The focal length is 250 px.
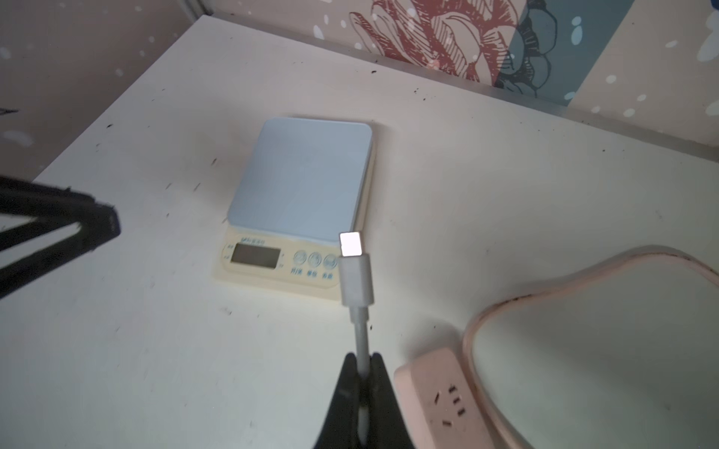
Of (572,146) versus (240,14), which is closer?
(572,146)

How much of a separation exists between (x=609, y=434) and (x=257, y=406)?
26.3 centimetres

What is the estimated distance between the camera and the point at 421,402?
0.538 ft

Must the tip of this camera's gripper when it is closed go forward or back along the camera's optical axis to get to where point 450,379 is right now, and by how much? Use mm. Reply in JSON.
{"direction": "forward", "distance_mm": 82}

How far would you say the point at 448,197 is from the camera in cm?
25.8

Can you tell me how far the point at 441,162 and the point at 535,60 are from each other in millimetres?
163

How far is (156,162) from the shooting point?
0.329 m

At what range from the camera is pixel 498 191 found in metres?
0.253

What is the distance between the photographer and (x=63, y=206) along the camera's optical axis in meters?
0.123

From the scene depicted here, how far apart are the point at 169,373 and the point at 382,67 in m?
0.399

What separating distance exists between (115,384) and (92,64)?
45.7 cm

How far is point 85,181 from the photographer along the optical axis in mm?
332

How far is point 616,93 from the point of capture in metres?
0.275

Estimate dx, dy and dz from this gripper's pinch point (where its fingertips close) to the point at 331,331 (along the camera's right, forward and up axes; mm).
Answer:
(-26, 129, -40)

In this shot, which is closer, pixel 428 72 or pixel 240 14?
pixel 428 72

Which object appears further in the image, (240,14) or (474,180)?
(240,14)

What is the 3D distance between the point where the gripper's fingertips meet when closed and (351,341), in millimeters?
133

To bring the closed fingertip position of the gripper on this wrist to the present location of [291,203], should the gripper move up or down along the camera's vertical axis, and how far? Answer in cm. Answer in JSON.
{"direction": "up", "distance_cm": 6.7}

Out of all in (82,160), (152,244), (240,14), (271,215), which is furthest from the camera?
(240,14)

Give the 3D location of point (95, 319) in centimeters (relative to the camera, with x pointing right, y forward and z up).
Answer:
(-27.2, 25.8, -9.3)

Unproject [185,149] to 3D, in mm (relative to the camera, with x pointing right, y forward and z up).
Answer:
(-231, 331, 89)

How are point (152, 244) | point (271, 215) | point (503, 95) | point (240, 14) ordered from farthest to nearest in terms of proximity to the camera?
point (240, 14) > point (503, 95) > point (152, 244) > point (271, 215)

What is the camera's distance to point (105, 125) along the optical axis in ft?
1.208

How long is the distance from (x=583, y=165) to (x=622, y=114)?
10.2 centimetres

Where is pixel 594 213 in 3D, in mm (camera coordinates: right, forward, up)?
(216, 233, 7)

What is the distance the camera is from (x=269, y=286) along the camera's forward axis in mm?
227

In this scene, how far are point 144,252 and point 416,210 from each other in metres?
0.301
